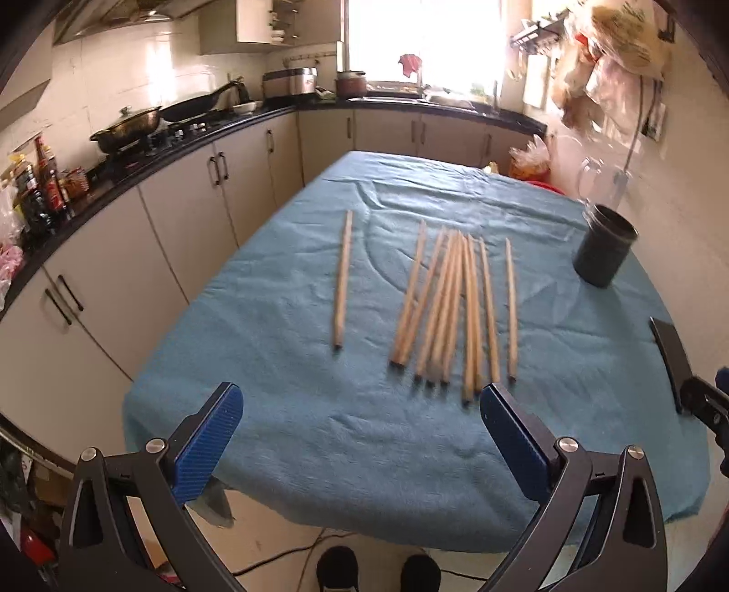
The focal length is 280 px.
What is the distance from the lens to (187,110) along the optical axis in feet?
2.835

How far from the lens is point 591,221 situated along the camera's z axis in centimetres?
28.2

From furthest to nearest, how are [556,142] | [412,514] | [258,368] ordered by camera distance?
[556,142], [258,368], [412,514]

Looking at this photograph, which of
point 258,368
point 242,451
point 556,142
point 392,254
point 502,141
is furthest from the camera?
point 502,141

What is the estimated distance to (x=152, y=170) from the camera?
2.064 feet

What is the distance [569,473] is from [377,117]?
65.22 inches

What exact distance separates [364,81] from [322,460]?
2.065m

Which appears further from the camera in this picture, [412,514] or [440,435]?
[440,435]

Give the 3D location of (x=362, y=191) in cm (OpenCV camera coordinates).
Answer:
(0.1, -19.4, 45.6)

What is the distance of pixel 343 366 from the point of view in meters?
0.219

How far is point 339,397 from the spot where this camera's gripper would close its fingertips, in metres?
0.078

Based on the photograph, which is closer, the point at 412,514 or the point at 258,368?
the point at 412,514

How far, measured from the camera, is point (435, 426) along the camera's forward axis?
0.595ft

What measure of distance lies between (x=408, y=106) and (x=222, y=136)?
962mm

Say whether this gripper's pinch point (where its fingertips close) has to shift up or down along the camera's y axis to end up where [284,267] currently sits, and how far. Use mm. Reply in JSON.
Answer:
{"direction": "up", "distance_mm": 76}

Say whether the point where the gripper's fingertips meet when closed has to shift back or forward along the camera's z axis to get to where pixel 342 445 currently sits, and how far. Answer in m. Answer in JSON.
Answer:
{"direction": "forward", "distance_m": 0.040}

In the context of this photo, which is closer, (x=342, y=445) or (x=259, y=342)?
(x=342, y=445)

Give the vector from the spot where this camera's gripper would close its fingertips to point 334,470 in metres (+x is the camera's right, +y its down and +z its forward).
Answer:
(-0.018, 0.073, 0.027)

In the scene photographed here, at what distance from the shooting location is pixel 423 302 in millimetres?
270

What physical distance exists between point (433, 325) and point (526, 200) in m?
0.441

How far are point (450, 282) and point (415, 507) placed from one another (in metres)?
0.220

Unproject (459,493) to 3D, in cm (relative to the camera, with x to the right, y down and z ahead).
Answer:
(6.3, 12.2, 14.2)

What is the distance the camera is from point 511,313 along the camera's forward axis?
259 mm

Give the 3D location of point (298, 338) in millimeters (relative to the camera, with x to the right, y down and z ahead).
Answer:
(-55, 30, 237)

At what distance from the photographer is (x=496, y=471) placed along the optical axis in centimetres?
15.0

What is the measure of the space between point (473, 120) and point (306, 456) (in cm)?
160.9

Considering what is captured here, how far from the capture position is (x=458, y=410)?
190mm
